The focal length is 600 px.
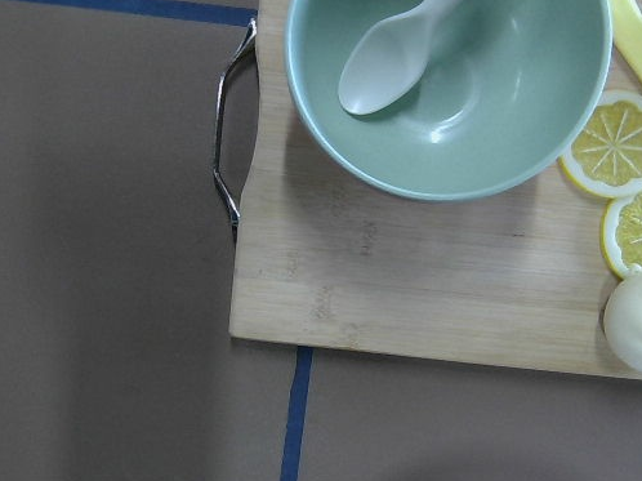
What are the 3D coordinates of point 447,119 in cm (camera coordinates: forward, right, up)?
(31.3, 6.6, 6.3)

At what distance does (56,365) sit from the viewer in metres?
0.336

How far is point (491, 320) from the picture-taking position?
334 millimetres

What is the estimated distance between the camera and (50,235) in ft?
1.101

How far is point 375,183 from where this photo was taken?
261 millimetres

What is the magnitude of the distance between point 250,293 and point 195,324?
3.8 cm

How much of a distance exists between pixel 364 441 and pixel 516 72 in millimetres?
214

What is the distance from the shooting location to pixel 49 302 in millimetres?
336

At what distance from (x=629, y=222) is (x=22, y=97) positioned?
0.346 meters

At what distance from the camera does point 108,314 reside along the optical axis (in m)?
0.336

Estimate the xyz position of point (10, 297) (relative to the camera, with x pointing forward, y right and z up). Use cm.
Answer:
(33.6, -17.7, -3.2)

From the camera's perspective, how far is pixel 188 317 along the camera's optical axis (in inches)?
13.25

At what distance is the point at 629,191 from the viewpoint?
1.092ft

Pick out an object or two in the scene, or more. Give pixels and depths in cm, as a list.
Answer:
- wooden board (411, 281): 33.2 cm
- green bowl (449, 74): 31.3 cm

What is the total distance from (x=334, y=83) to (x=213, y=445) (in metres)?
0.211
